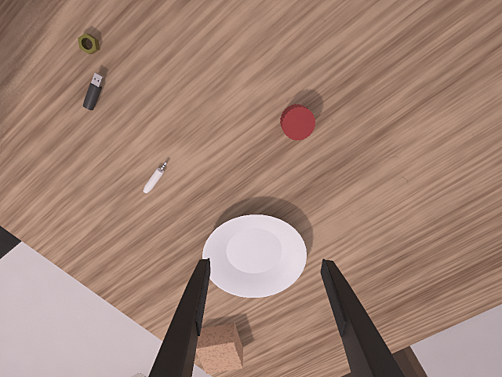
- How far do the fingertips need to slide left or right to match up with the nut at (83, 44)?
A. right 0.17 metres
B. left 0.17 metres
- B. left 0.17 metres
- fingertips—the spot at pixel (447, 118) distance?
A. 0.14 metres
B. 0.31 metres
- B. 0.31 metres
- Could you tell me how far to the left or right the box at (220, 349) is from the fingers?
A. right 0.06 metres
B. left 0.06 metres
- B. left 0.06 metres
